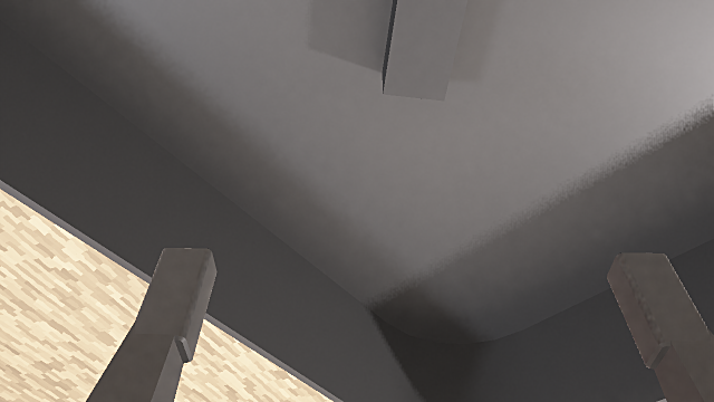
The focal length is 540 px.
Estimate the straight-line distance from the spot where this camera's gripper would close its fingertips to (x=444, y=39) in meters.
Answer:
0.087

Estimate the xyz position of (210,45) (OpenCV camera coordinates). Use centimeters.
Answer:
(-5.0, -5.3, 18.5)

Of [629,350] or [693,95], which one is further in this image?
[629,350]

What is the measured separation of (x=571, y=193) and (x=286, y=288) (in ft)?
0.404

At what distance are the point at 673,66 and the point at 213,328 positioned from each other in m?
1.529

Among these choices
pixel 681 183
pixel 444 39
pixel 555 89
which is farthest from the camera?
pixel 681 183

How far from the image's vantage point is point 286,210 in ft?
0.749

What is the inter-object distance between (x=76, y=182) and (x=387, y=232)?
0.122 metres

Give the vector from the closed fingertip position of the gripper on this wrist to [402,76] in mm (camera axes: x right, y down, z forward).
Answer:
(4, -52, 67)

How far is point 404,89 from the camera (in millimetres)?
176

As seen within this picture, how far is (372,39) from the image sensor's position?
183 mm

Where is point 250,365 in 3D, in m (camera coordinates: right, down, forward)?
(-0.328, 0.507, 1.666)

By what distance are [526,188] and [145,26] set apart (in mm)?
154

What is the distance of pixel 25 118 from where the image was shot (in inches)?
6.57

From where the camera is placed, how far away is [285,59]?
7.38 inches

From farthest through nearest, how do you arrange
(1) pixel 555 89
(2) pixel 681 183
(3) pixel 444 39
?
(2) pixel 681 183 > (1) pixel 555 89 > (3) pixel 444 39

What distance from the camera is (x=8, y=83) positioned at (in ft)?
0.556

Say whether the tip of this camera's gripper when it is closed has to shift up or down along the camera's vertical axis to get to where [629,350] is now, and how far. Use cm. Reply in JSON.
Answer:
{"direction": "down", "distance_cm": 5.1}

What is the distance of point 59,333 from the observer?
1587 mm

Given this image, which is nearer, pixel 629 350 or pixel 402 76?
pixel 402 76

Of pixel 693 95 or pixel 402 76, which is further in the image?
pixel 693 95

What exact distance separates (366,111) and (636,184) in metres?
0.113

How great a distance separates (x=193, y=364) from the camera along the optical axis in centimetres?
166.8

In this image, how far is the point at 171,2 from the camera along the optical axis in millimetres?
176

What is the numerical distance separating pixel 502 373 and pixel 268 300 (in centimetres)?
12.5

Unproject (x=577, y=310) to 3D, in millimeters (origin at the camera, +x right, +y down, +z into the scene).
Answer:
(105, 52, 257)
